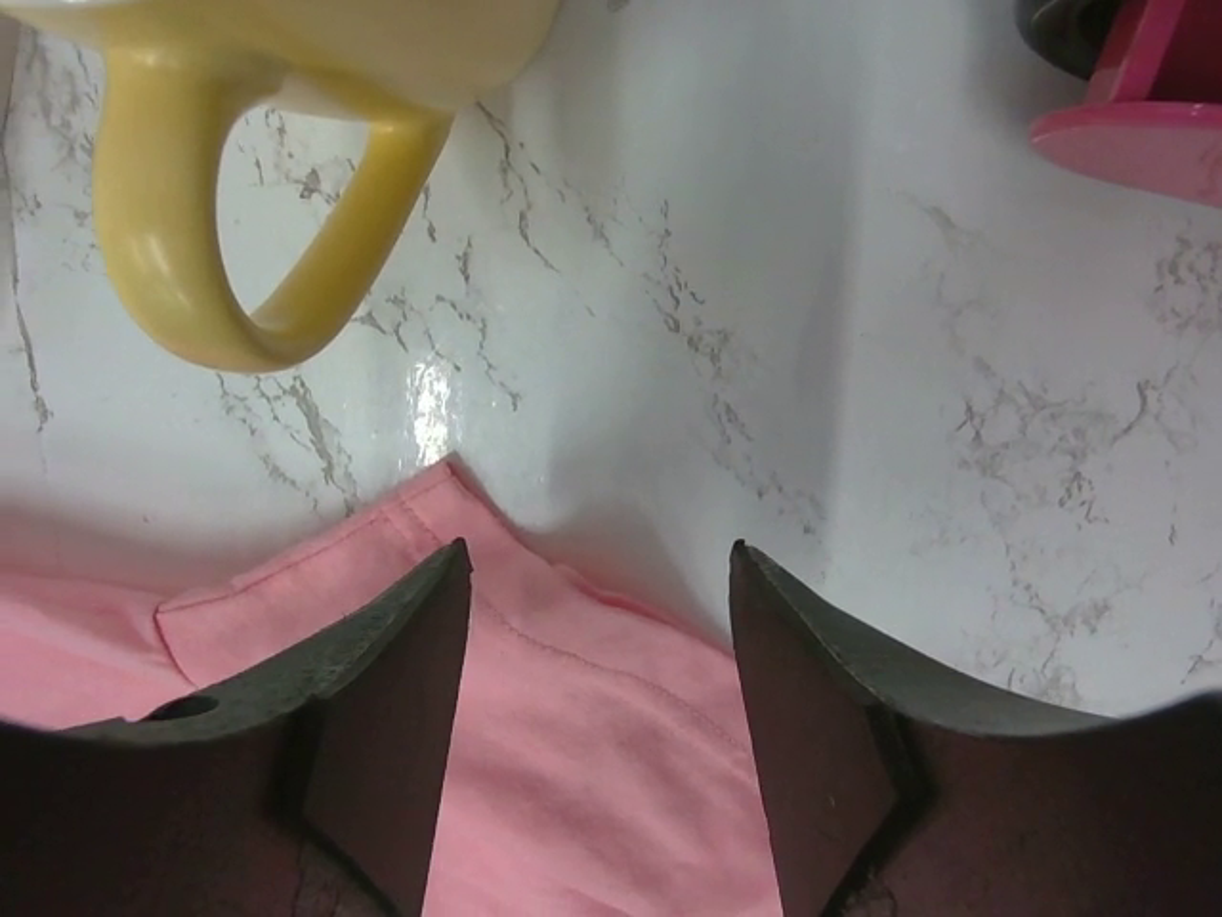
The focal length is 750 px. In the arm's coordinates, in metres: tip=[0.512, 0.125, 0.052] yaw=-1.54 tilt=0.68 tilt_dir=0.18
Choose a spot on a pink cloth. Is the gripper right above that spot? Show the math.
Pink cloth: pixel (600, 797)
Where the gripper would land: (615, 517)
Offset right in the image ≈ -0.002 m
Offset up in the image ≈ -0.073 m
Image right, in the arm's axes = (cos(yaw), sin(yaw)) = (cos(-1.54), sin(-1.54)) = (0.031, -1.000)
Image up, in the arm's axes = (-sin(yaw), cos(yaw)) = (1.000, 0.031)
Move = offset right × image right + offset up × image up = -0.002 × (0.031, -1.000) + (-0.073) × (1.000, 0.031) = (-0.073, 0.000) m
Goal = tip + move = (0.512, 0.125) + (-0.073, 0.000) = (0.439, 0.125) m
Length of the move = √((-0.073)² + 0.000²) = 0.073 m
Lined up (within 0.02 m)? 0.073 ≥ 0.02, so no
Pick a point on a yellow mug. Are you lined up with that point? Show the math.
Yellow mug: pixel (396, 65)
Where the gripper would land: (615, 517)
Offset right in the image ≈ -0.024 m
Offset up in the image ≈ 0.084 m
Image right, in the arm's axes = (cos(yaw), sin(yaw)) = (cos(-1.54), sin(-1.54)) = (0.031, -1.000)
Image up, in the arm's axes = (-sin(yaw), cos(yaw)) = (1.000, 0.031)
Move = offset right × image right + offset up × image up = -0.024 × (0.031, -1.000) + 0.084 × (1.000, 0.031) = (0.083, 0.027) m
Goal = tip + move = (0.512, 0.125) + (0.083, 0.027) = (0.595, 0.152) m
Length of the move = √(0.083² + 0.027²) = 0.087 m
Lined up (within 0.02 m)? 0.087 ≥ 0.02, so no
